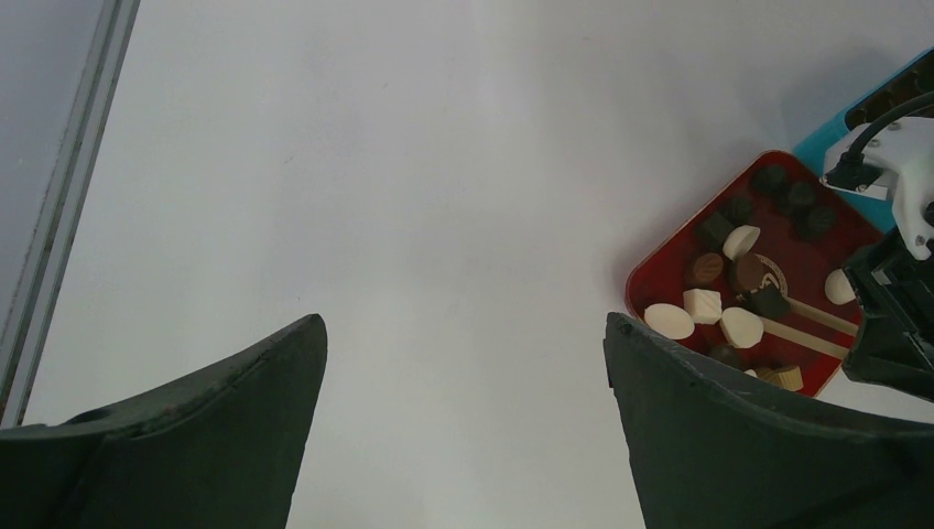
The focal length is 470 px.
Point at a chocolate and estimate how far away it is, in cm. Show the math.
Pixel: (705, 269)
Edge pixels: (690, 284), (719, 255)
Size in the image = sqrt((719 - 690)^2 + (284 - 255)^2) = 41 px
True size: about 3.7 cm
Distance = focal length * true size / size in the image = 470 * 3.7 / 41 = 42.4 cm
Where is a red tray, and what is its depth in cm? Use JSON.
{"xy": [802, 261], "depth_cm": 42.8}
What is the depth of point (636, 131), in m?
0.457
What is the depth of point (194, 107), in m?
0.419
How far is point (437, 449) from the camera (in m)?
0.347
